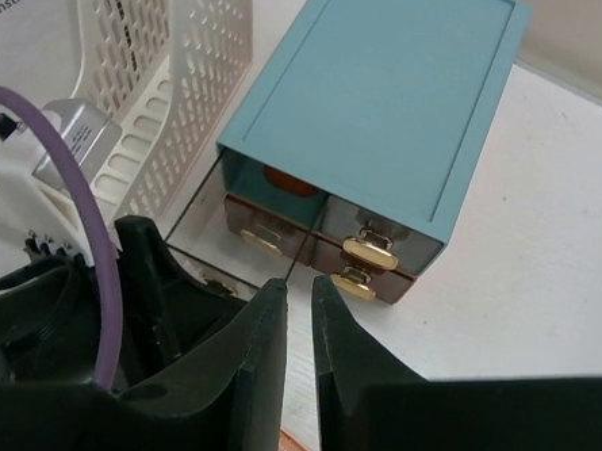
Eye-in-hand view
Q1. Should the end effector go left or right so it's aligned with the box at (384,80)?
A1. Right.

Q2. What's the remaining forward stroke to the box at (384,80)? (Unit: centimeters) A rough figure will do.
A2. ~24 centimetres.

